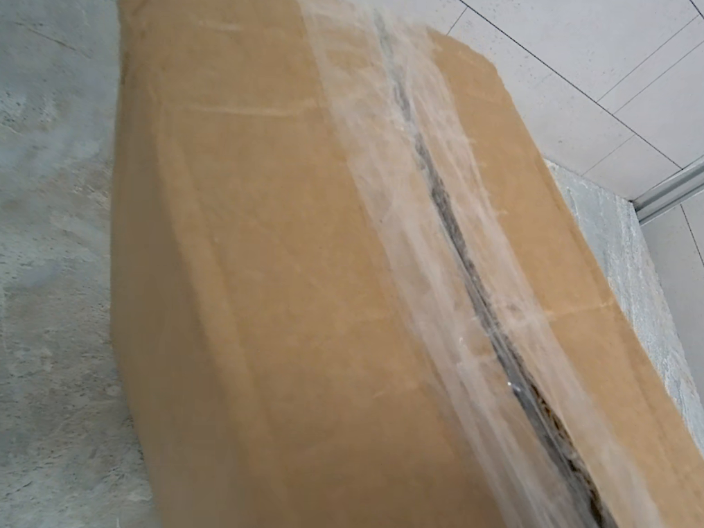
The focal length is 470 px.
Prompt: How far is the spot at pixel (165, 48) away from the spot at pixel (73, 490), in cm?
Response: about 17.3 cm

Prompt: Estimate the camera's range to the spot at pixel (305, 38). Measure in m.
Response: about 0.129 m

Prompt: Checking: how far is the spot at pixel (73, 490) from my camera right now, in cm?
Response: about 20.2 cm

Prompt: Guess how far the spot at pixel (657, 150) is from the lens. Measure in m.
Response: about 0.613 m

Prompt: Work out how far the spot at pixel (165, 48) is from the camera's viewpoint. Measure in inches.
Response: about 4.4 in

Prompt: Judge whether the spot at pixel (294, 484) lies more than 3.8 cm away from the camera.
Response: yes

